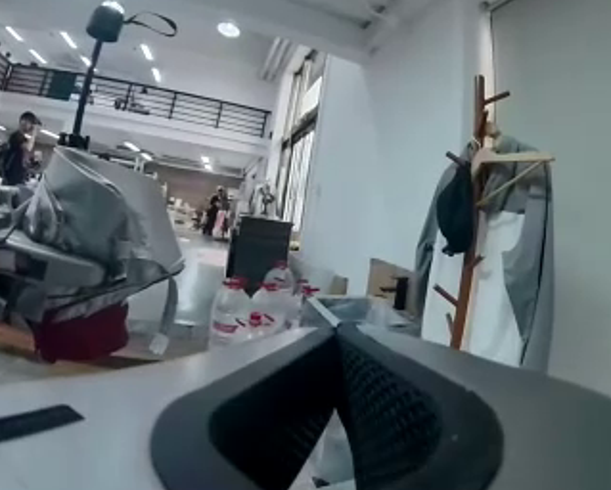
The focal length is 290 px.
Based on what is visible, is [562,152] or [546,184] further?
[562,152]

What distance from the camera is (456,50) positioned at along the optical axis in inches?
47.13

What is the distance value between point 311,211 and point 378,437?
330.2cm

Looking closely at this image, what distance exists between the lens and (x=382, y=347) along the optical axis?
0.094 metres

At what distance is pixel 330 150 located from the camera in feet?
9.816

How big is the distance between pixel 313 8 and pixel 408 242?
2067mm

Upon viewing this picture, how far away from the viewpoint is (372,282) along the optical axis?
1.857 metres

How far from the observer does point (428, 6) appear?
141.6 cm

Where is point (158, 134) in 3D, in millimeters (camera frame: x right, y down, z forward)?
(-3012, -2079, 5251)

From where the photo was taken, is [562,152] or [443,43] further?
[443,43]

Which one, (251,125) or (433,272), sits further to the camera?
(251,125)

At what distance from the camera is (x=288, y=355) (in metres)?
0.094

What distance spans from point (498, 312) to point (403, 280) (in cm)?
84.4

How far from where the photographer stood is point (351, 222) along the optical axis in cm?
231.6

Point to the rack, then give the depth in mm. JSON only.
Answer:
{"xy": [470, 267], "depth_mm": 722}

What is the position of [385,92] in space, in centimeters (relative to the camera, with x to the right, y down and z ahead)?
(60.0, -113.7, 191.5)

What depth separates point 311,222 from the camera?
331.3cm

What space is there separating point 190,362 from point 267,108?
5675 millimetres
